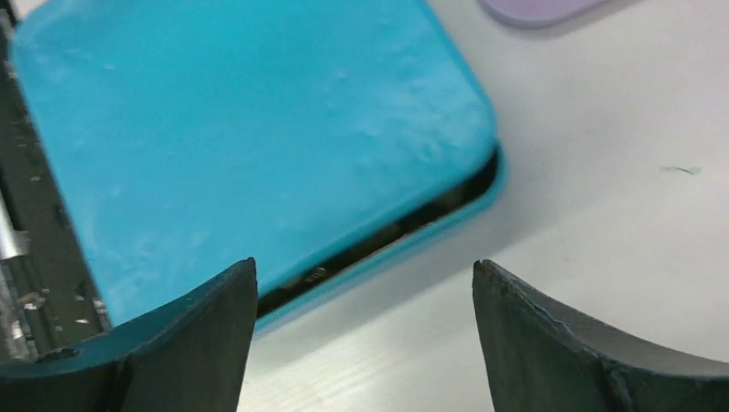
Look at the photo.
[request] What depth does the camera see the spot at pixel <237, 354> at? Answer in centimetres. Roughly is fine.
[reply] It's about 12 centimetres away.
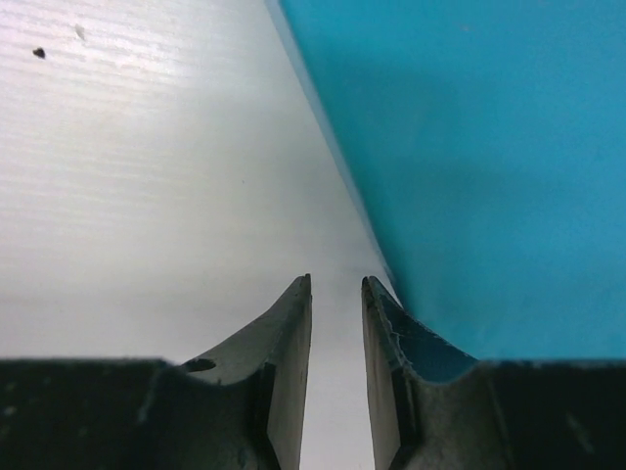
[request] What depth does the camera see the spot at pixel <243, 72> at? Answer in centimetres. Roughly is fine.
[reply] It's about 13 centimetres away.
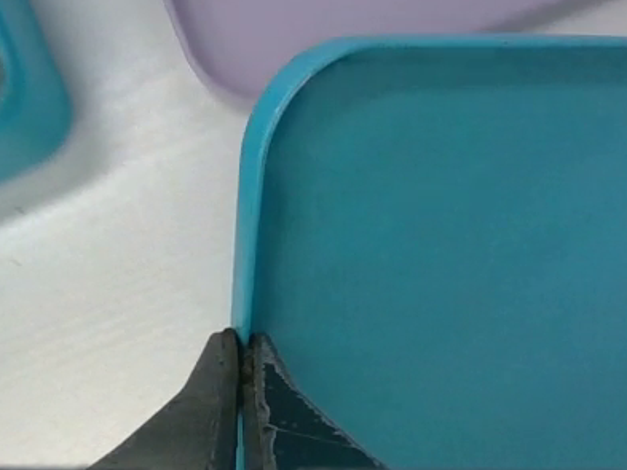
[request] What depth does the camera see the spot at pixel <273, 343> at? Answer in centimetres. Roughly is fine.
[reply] It's about 15 centimetres away.
